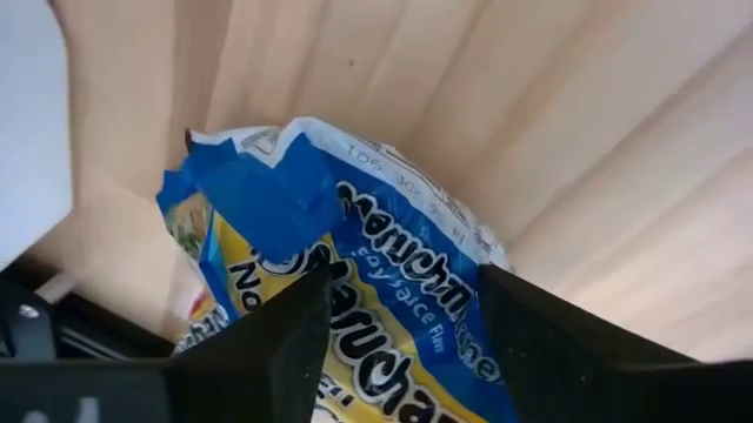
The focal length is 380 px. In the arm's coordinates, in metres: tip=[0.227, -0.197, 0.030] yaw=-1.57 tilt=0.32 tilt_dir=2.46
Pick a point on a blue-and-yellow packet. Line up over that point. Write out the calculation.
Blue-and-yellow packet: pixel (352, 293)
Going straight down, the gripper lands at: (409, 279)
Error right in the image ≈ -0.014 m
Error up in the image ≈ 0.002 m
Image right, in the arm's axes = (cos(yaw), sin(yaw)) = (cos(-1.57), sin(-1.57)) = (0.001, -1.000)
Image up, in the arm's axes = (-sin(yaw), cos(yaw)) = (1.000, 0.001)
Move = error right × image right + error up × image up = -0.014 × (0.001, -1.000) + 0.002 × (1.000, 0.001) = (0.002, 0.014) m
Target = tip + move = (0.227, -0.197) + (0.002, 0.014) = (0.229, -0.183) m
Distance to move = √(0.002² + 0.014²) = 0.014 m
Lined up to begin with (within 0.02 m)? 0.014 < 0.02, so yes
